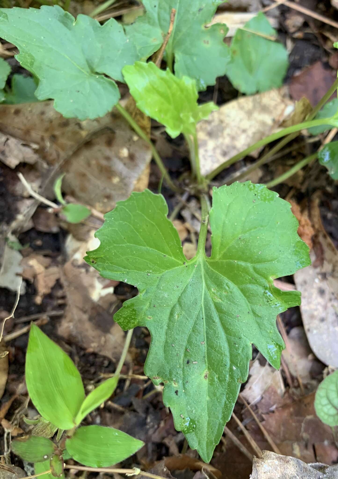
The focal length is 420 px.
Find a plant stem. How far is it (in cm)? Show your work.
Pixel: (271, 139)
Edges: (206, 176), (332, 117)
Span in pixels = sqrt((332 - 206)^2 + (176 - 117)^2) = 139 px
Real span ≈ 4.2 cm
Depth = focal length * real span / span in pixels = 420 * 4.2 / 139 = 12.7 cm
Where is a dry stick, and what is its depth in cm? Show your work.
Pixel: (289, 350)
Edges: (277, 315), (304, 393)
Span in pixels = sqrt((304 - 277)^2 + (393 - 315)^2) = 83 px
Real span ≈ 2.8 cm
Depth = focal length * real span / span in pixels = 420 * 2.8 / 83 = 14.2 cm
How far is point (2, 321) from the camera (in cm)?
13.0
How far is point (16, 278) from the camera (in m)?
0.134
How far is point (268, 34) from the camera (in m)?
0.154
